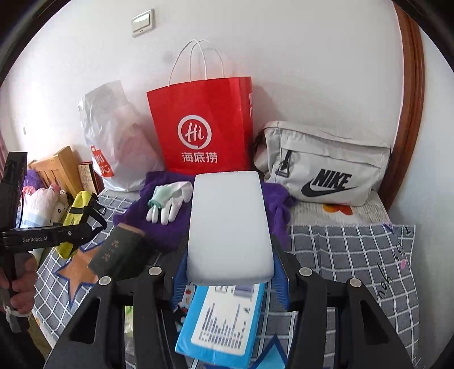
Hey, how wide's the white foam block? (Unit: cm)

5.0 centimetres wide.

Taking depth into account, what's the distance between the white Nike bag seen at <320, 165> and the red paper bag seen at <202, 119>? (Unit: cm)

Close to 27.5 centimetres.

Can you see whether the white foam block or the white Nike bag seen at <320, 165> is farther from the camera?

It's the white Nike bag.

